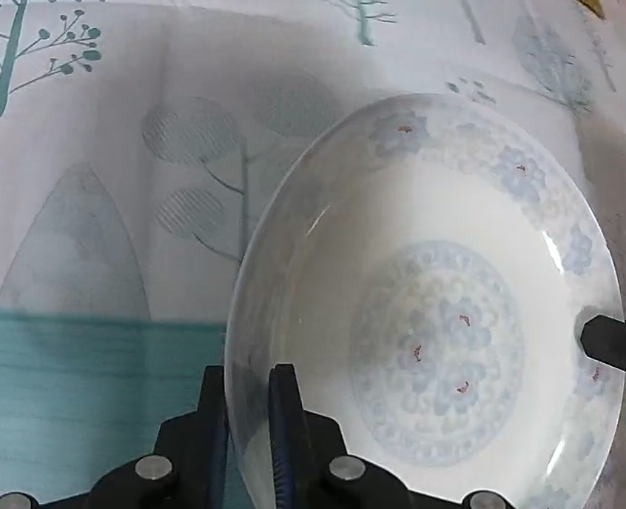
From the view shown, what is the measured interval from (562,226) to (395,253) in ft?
0.267

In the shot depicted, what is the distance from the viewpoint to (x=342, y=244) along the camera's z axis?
14.5 centimetres

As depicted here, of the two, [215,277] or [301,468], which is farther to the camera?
[215,277]

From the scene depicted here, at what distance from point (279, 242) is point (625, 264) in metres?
0.253

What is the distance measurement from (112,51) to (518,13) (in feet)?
0.877

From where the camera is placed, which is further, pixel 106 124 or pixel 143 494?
pixel 106 124

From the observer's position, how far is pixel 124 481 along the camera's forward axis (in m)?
0.065

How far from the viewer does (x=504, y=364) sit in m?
0.172

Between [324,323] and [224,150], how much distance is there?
0.074 m

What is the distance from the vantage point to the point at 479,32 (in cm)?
24.0

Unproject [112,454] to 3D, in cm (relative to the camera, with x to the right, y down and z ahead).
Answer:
(-6.4, 6.6, 12.9)

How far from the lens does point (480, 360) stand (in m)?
0.167

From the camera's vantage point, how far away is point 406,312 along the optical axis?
0.505 ft

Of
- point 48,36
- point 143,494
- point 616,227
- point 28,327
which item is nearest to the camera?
point 143,494

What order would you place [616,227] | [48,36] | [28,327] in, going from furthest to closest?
1. [616,227]
2. [48,36]
3. [28,327]

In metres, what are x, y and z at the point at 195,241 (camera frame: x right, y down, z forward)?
(-0.040, -0.005, 0.154)

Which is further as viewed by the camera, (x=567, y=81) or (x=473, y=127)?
(x=567, y=81)

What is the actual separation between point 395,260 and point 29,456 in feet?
0.460

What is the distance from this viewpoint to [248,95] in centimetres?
17.3

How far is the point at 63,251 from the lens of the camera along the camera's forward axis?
5.35 inches

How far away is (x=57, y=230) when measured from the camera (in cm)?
13.7

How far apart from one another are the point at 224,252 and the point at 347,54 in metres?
0.111

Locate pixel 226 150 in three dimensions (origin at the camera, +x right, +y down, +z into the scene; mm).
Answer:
(-32, -39, 165)
